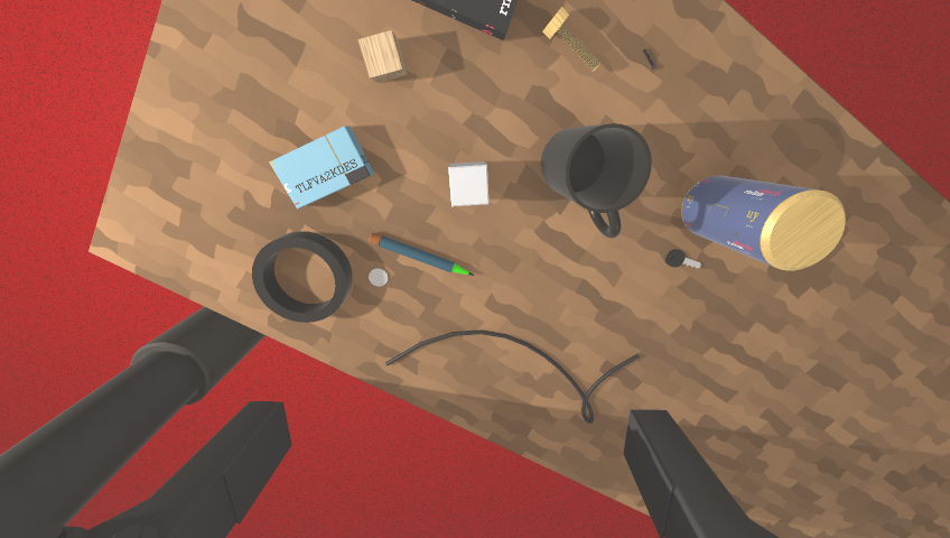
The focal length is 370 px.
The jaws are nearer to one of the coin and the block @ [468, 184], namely the block.
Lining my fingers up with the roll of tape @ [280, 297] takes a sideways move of 22.4 cm left.
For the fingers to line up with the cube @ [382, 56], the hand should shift 8.5 cm left.
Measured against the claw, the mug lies right.
